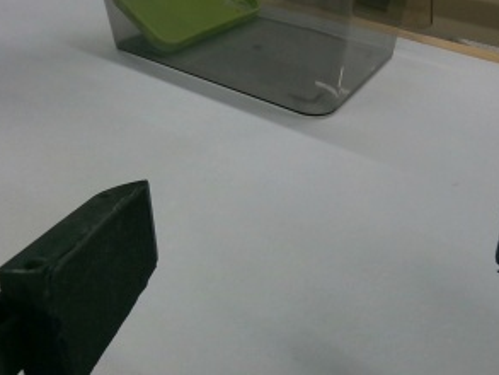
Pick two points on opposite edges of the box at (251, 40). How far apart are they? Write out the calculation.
True size ≈ 24.6 cm
Opposite edges: (116, 40), (394, 40)
Size in the image = 394 − 116 = 278 px
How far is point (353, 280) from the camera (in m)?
0.164
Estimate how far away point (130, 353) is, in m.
0.133
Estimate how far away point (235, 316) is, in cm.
14.7
